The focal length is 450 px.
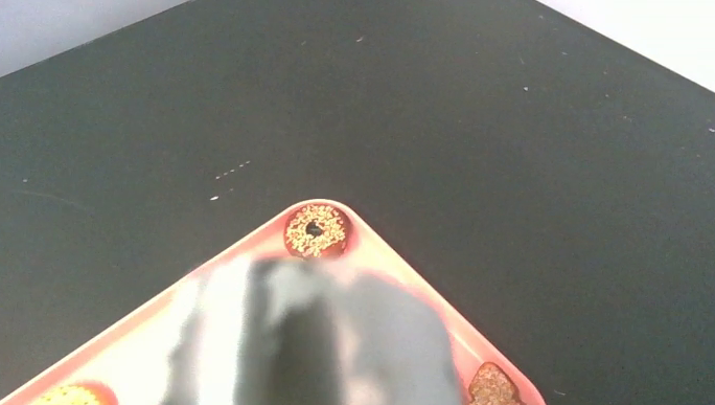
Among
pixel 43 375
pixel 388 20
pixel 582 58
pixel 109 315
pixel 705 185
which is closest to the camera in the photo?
pixel 43 375

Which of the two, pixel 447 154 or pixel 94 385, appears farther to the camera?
pixel 447 154

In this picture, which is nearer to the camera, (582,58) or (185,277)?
(185,277)

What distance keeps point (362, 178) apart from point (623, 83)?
0.261m

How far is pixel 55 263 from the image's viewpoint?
0.324m

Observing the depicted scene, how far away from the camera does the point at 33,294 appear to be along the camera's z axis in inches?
12.21

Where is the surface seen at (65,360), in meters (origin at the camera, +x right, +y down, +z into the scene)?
(-0.173, 0.093, 0.269)

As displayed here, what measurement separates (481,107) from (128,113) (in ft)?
1.049

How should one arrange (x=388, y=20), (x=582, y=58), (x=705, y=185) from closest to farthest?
(x=705, y=185) < (x=582, y=58) < (x=388, y=20)

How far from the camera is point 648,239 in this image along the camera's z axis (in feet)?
1.020

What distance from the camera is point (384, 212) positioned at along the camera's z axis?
33.6cm

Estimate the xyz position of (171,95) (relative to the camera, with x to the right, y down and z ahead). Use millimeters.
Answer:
(-174, -100, 427)

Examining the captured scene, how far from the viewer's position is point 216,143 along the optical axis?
1.267ft

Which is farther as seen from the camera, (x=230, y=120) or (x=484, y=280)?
(x=230, y=120)

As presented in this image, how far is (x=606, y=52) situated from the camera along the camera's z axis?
43.3 centimetres

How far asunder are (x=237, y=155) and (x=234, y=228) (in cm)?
7.3

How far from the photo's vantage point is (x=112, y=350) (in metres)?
0.281

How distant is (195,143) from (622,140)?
0.357 m

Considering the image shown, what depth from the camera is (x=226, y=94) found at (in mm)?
425

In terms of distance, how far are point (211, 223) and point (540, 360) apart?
242mm

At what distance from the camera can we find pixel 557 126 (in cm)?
37.8

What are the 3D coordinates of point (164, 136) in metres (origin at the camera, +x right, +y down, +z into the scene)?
(-0.168, -0.057, 0.395)
